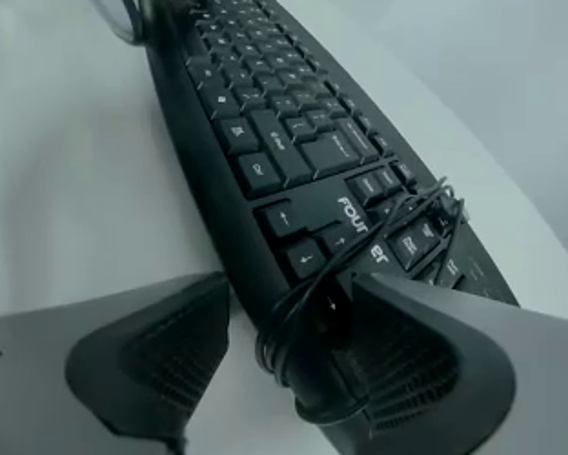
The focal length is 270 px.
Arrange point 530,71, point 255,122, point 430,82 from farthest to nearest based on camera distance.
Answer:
point 430,82 → point 530,71 → point 255,122

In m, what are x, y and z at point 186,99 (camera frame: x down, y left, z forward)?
(-0.061, 0.049, 0.121)

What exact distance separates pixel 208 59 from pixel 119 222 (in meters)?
0.10

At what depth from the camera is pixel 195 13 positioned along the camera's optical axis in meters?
0.15

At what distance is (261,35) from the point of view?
0.14m

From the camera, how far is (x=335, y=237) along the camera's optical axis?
0.11 meters

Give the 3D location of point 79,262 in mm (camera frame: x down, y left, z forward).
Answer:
(19, 82, 102)

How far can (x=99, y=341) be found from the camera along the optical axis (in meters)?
0.06

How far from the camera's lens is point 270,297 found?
10.3 centimetres

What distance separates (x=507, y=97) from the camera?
28.0cm

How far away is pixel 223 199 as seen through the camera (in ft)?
0.36

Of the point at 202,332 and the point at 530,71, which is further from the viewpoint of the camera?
the point at 530,71

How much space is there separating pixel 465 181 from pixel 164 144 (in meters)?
0.27

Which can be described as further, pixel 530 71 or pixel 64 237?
pixel 530 71

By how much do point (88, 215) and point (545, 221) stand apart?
487 mm

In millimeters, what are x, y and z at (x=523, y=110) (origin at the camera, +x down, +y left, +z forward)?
(-133, -325, 272)

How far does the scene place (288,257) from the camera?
105mm

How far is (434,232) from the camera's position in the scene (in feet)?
0.41

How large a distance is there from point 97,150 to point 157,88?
0.174ft

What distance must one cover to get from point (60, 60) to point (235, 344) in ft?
0.64

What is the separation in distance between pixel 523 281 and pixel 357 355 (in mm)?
222

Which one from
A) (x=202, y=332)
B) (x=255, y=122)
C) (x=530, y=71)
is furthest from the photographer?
(x=530, y=71)
